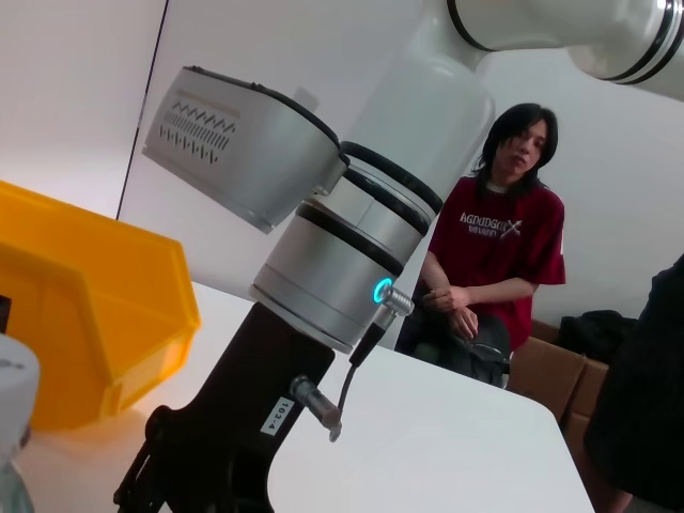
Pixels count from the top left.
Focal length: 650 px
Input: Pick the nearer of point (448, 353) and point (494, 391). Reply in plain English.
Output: For point (448, 353) versus point (494, 391), closer to the camera is point (494, 391).
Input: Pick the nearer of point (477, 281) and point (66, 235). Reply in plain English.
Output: For point (477, 281) versus point (66, 235), closer to the camera is point (66, 235).
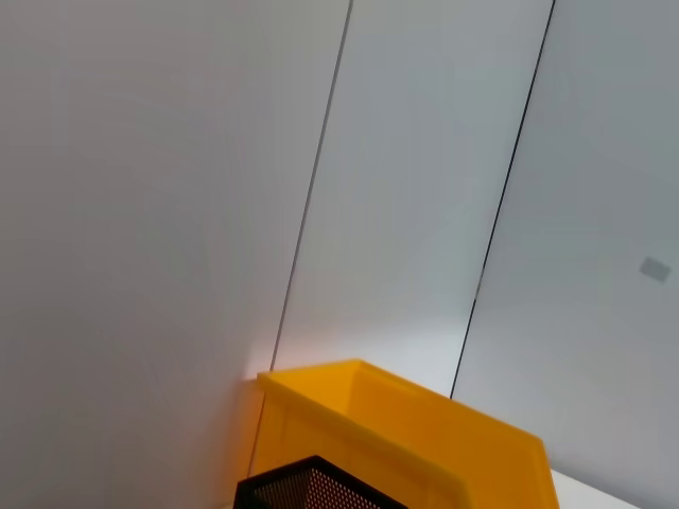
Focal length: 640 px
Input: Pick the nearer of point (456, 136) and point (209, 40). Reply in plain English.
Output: For point (456, 136) versus point (209, 40), closer to the camera is point (209, 40).
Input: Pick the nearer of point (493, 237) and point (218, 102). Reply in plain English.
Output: For point (493, 237) versus point (218, 102), closer to the camera is point (218, 102).
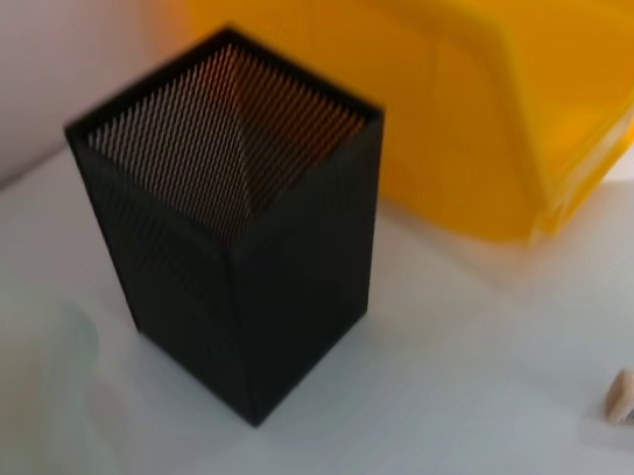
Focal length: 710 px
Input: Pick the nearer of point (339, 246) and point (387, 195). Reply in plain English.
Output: For point (339, 246) versus point (387, 195), closer to the camera is point (339, 246).
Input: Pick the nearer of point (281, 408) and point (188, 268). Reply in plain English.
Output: For point (281, 408) versus point (188, 268), closer to the camera is point (188, 268).
